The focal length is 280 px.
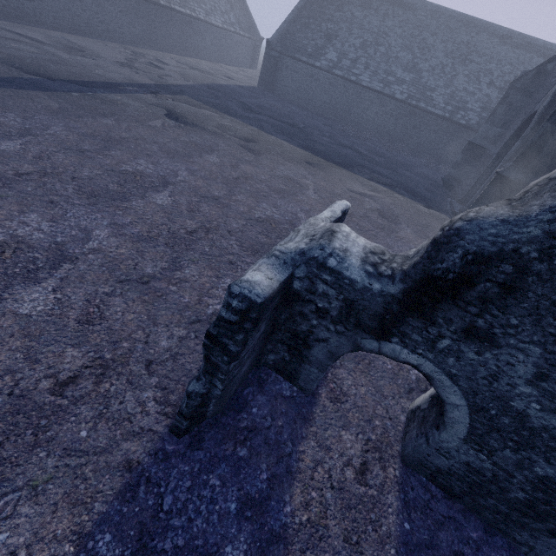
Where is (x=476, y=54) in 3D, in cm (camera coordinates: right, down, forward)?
(1481, -1668, 2073)

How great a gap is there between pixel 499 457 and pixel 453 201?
13.1 m

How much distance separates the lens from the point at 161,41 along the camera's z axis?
74.6 feet

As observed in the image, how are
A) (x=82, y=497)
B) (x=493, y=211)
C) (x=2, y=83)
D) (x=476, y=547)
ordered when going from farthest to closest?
(x=2, y=83)
(x=476, y=547)
(x=82, y=497)
(x=493, y=211)

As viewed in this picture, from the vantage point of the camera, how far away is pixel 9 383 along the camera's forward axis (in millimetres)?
2746

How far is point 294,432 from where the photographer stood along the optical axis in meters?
3.21

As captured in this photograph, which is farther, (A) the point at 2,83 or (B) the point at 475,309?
(A) the point at 2,83

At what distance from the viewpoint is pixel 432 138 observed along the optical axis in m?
20.8

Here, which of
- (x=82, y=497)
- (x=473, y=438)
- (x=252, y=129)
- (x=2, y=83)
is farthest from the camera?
(x=252, y=129)

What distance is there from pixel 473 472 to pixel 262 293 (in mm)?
2879

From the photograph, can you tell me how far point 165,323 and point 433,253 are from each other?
129 inches

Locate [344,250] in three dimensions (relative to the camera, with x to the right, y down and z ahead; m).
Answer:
(0.64, -0.26, 2.69)

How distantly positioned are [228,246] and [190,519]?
13.6 feet

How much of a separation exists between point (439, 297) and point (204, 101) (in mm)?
15889

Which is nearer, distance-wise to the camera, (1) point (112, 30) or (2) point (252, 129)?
(2) point (252, 129)

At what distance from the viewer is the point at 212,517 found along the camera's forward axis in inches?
96.5

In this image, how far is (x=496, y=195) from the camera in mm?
8336

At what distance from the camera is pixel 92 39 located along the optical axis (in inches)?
699

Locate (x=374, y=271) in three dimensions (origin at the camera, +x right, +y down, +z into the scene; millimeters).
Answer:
(896, -60, 2570)

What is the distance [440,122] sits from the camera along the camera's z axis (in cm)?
2012

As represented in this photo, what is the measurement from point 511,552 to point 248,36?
41819 millimetres

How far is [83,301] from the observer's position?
3656mm

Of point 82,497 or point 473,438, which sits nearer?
point 82,497
